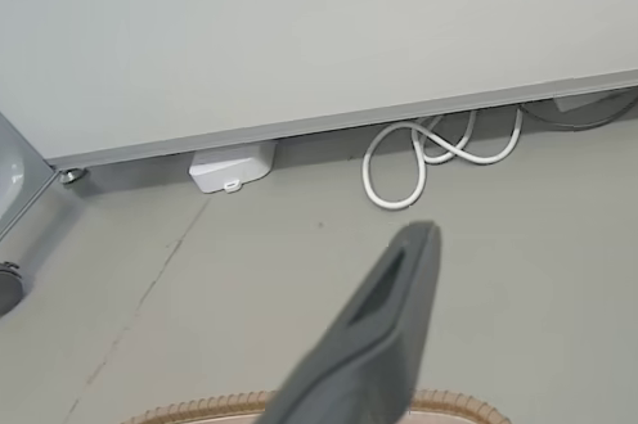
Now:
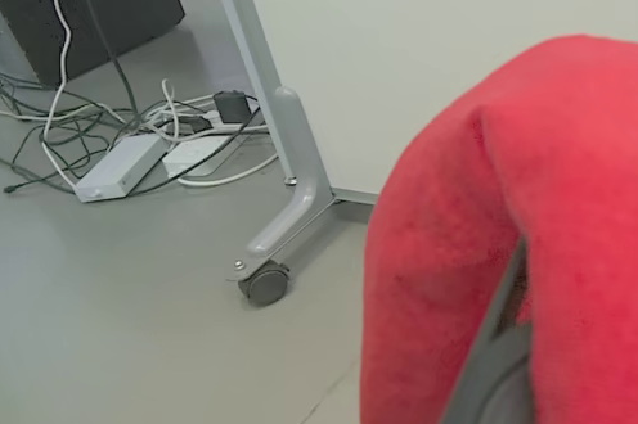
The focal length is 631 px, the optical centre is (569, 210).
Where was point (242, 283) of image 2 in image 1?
out of view
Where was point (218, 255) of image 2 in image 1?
out of view
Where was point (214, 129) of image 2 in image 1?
out of view
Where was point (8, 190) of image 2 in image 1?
out of view
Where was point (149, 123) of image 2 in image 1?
out of view
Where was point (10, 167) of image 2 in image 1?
out of view
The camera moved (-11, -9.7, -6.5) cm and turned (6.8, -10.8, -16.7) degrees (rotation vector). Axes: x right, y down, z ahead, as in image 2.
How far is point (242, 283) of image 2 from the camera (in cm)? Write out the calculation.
In image 1: out of view, so can't triangulate
Depth by eye ≈ 84.1 cm
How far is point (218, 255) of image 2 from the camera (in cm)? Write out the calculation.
In image 1: out of view, so can't triangulate
Depth by eye ≈ 97.7 cm
